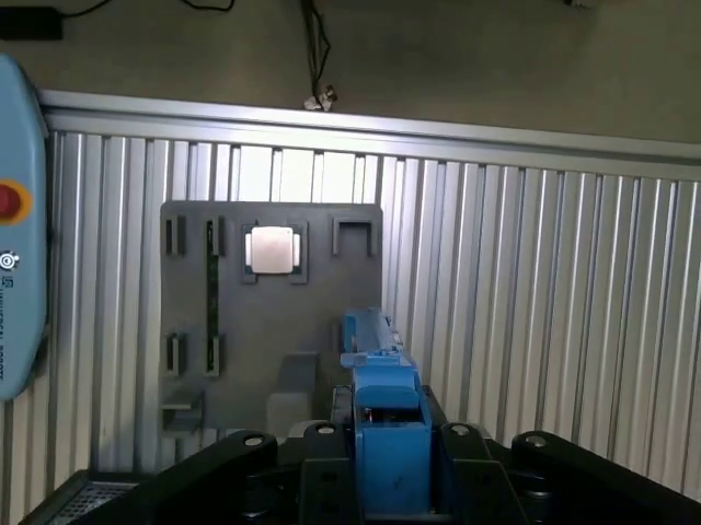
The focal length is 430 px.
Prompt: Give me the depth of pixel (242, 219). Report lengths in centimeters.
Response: Estimated at 39.8 centimeters.

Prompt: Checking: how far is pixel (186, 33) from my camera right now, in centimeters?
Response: About 119.1 centimeters.

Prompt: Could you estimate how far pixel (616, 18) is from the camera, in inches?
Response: Estimated at 50.7 inches.

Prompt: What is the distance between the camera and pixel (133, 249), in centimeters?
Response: The depth is 40.1 centimeters.

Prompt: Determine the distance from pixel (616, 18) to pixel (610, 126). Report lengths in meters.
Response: About 0.326 meters apart.

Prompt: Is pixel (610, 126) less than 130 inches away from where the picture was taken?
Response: Yes

